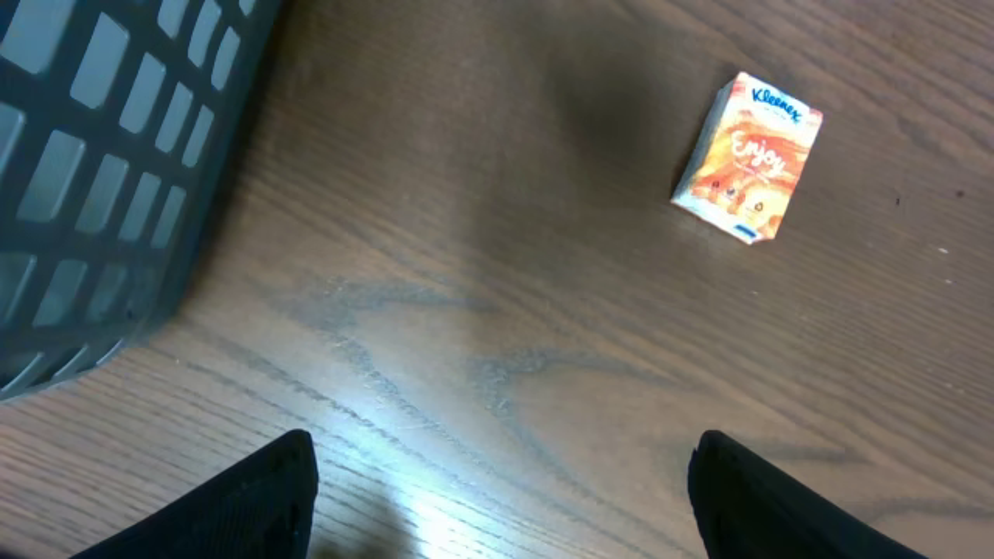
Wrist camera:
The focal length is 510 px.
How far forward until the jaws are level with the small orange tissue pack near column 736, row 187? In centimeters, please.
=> Roughly 17.3cm.
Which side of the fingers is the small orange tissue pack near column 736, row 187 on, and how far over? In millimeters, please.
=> Right 117mm.
